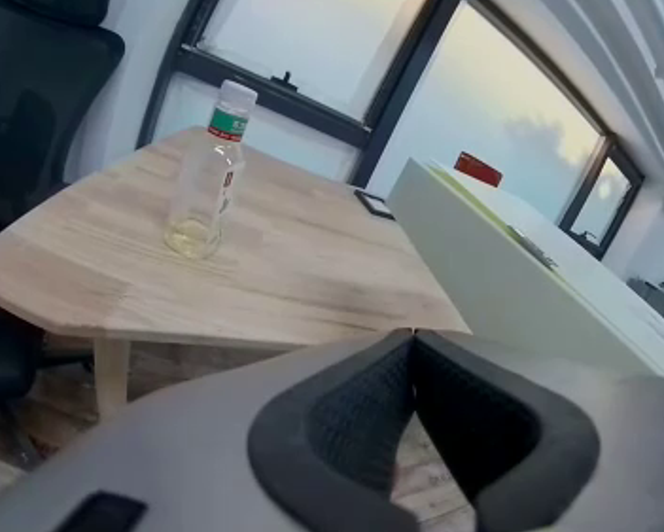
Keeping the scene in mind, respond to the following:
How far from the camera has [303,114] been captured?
42.48 inches

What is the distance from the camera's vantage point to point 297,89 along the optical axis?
105.1 centimetres

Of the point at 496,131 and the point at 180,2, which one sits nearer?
the point at 180,2

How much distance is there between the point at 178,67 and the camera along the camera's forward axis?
91.4 centimetres

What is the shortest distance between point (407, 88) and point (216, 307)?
1122mm

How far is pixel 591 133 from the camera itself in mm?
1287

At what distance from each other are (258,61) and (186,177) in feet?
3.219

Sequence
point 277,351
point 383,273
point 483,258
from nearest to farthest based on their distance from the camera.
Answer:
point 483,258, point 277,351, point 383,273

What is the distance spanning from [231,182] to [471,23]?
1.385 metres

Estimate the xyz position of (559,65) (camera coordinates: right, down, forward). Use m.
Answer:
(1.184, -1.044, 0.949)

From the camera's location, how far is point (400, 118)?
1079mm

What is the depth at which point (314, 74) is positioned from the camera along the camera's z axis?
1.023m

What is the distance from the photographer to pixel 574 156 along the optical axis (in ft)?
4.496

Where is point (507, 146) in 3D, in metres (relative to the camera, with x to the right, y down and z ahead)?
(0.966, -0.641, 1.283)

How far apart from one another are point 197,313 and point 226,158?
158mm

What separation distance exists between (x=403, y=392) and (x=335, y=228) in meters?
0.501

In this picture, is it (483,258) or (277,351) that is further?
(277,351)

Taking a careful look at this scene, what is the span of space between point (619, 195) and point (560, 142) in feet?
3.590

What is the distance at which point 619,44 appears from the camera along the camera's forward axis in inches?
25.91

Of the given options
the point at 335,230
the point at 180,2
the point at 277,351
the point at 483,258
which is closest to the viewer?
the point at 483,258

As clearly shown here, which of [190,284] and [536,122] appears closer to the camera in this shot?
[190,284]

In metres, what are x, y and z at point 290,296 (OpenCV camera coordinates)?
(-0.051, 0.037, 0.366)

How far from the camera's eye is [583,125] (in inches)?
49.33
